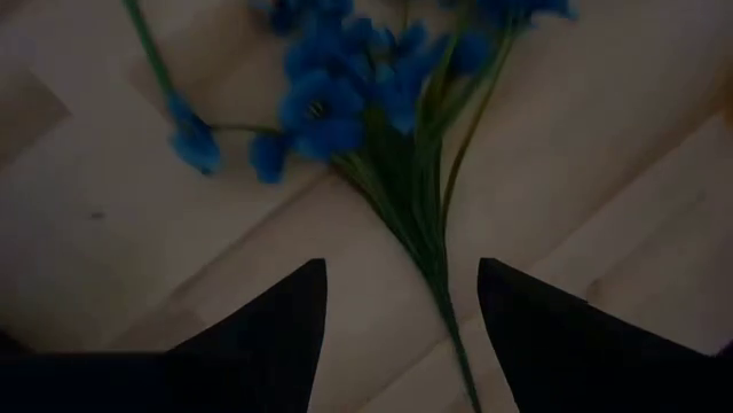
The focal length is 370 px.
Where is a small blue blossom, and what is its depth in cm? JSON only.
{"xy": [195, 143], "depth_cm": 17.2}
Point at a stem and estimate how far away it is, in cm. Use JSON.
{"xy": [139, 23], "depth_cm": 16.6}
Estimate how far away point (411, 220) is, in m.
0.21
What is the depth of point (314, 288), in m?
0.09
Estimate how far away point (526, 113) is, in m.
0.22
